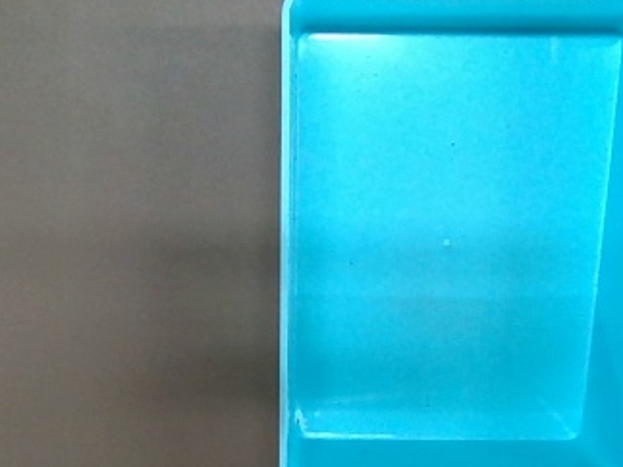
Operator: How far away from the viewer does the surface at x=311, y=170 sit? Use inches.
Robot: 20.7
Operator: At what distance from the camera does the surface at x=4, y=350 appear? Use inches.
Robot: 21.1
Operator: i need the depth for the surface at x=222, y=219
Use inches.
Robot: 20.8
Operator: Range to the surface at x=294, y=251? Use inches.
Robot: 21.0
Operator: What distance is the surface at x=531, y=265 from the camera at? Use inches.
Robot: 21.4
Operator: Looking at this photo, what's the depth of the surface at x=249, y=174? Use inches.
Robot: 20.6
Operator: What is the true 3D distance from the surface at x=249, y=174 to the surface at x=4, y=350? Use inches.
Robot: 8.8
Operator: At what distance from the camera does the surface at x=56, y=155 appear? Use inches.
Robot: 20.3
